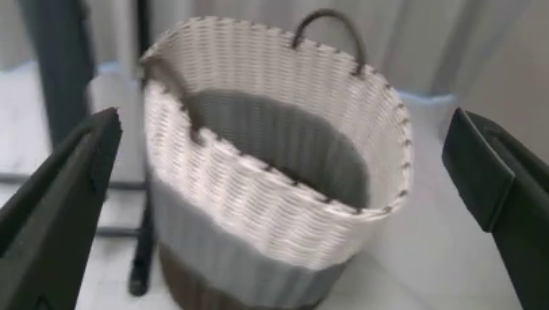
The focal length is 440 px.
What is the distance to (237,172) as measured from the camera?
550 mm

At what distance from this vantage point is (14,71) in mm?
1320

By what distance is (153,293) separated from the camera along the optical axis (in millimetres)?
860

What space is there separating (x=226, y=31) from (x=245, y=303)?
1.651ft

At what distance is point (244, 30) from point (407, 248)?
25.05 inches

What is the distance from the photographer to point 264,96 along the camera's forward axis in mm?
877

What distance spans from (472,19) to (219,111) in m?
1.04

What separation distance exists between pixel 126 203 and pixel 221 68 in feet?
1.30

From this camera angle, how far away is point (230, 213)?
1.964 feet

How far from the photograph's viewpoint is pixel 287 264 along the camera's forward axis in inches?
23.37

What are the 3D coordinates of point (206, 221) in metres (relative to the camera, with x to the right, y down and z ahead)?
(-0.102, 0.096, 0.644)

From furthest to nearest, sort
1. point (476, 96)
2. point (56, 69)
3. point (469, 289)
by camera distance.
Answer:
1. point (476, 96)
2. point (469, 289)
3. point (56, 69)

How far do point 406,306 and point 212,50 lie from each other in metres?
0.67

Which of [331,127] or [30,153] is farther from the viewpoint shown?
[30,153]

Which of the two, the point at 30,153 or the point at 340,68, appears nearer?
the point at 340,68

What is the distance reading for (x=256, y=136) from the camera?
930 mm

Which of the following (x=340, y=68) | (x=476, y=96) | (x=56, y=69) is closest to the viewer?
(x=56, y=69)

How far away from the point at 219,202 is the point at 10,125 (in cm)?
84.5

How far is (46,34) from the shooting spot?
500 mm

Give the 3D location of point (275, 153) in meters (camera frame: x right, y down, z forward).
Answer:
(-0.001, -0.004, 0.931)

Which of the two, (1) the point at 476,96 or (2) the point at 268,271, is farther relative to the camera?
(1) the point at 476,96

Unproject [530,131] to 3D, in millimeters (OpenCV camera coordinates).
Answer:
(651, -60, 1142)

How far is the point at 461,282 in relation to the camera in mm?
1020
